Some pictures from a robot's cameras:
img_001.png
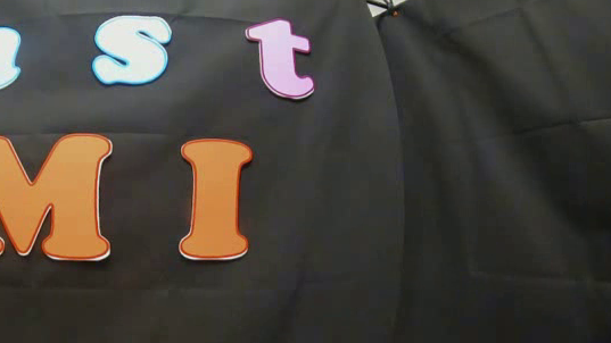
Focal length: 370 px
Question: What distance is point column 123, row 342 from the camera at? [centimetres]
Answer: 65.8 centimeters.

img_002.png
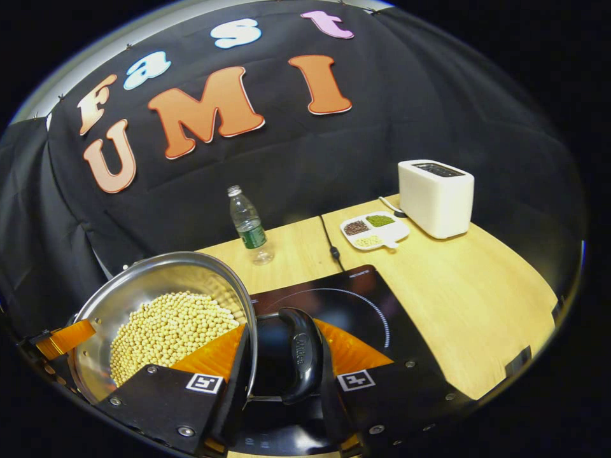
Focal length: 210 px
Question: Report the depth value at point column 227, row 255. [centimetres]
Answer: 60.5 centimeters.

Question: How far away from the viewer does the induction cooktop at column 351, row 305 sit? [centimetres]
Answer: 27.6 centimeters.

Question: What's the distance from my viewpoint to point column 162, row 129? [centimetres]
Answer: 49.4 centimeters.

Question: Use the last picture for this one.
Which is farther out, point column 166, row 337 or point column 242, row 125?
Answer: Point column 242, row 125.

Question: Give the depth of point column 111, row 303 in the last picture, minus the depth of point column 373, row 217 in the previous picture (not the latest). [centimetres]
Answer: -85.2 centimeters.

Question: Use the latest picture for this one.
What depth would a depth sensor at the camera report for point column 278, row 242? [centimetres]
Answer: 60.4 centimeters.

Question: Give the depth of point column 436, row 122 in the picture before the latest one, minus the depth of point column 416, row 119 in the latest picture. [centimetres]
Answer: 40.0 centimeters.

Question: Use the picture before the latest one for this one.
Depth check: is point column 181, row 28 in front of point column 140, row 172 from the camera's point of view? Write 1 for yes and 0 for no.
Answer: 0

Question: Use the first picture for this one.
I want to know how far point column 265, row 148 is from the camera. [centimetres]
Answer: 89.4 centimeters.

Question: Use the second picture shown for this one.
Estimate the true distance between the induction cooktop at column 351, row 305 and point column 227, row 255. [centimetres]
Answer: 46.1 centimeters.

